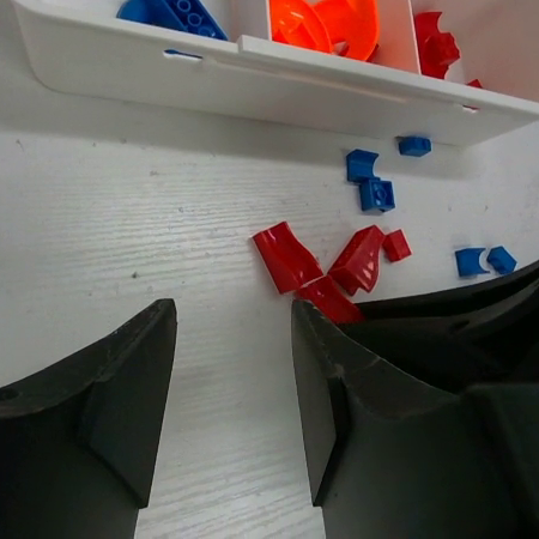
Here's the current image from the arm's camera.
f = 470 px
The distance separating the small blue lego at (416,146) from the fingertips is 7 inches.
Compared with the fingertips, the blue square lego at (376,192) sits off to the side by 3 inches right.
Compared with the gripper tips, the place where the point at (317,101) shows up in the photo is higher.
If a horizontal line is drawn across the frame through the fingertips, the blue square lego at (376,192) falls above it.
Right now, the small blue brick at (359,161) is 6 inches from the gripper tips.
